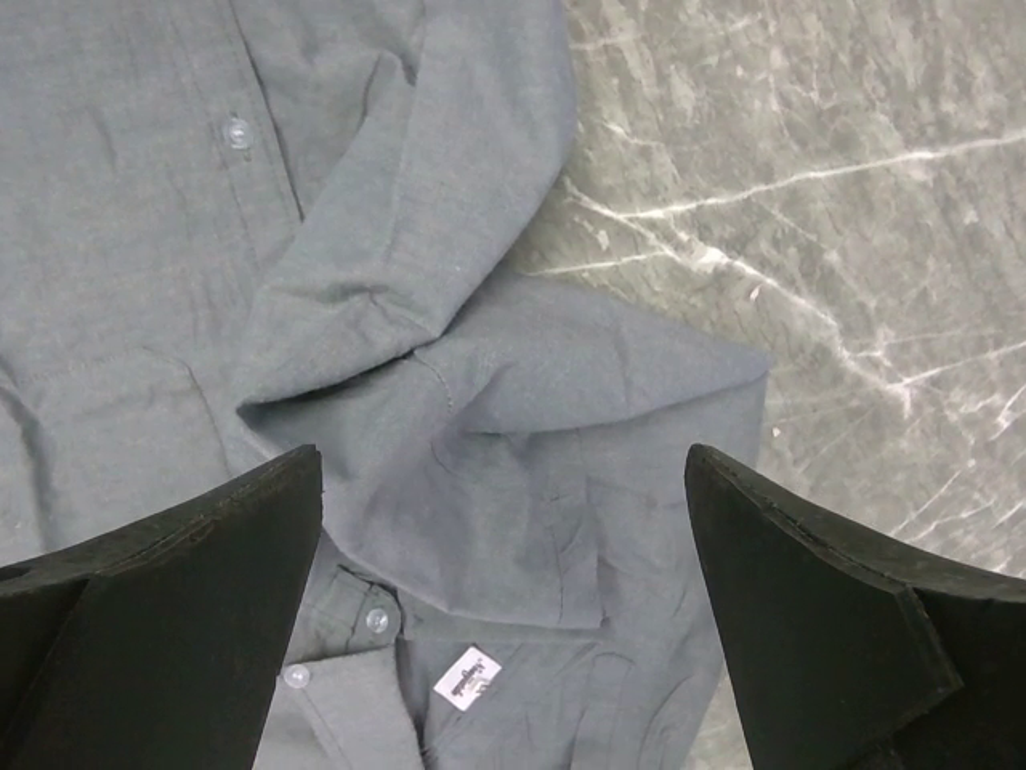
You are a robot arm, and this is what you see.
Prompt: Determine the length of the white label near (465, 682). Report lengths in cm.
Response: 3.3 centimetres

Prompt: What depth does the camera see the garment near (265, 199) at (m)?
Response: 0.271 metres

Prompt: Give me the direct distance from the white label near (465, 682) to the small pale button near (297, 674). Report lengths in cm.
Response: 9.1 centimetres

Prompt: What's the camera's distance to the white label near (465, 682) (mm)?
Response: 341 millimetres

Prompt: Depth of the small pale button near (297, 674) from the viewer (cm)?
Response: 29.8 centimetres

